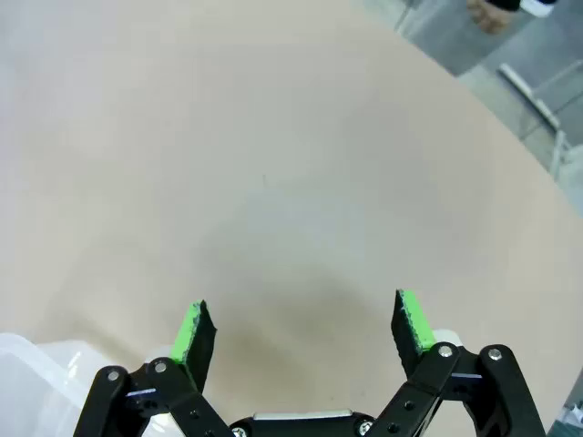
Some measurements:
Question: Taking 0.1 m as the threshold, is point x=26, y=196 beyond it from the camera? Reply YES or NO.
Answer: YES.

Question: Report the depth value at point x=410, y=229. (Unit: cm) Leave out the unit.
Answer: 26.3

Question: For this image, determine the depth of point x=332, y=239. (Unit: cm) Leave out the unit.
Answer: 25.3

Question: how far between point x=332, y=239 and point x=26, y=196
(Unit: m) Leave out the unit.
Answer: 0.267

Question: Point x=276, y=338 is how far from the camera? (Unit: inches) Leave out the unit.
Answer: 9.4

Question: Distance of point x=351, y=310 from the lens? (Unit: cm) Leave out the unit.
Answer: 24.9

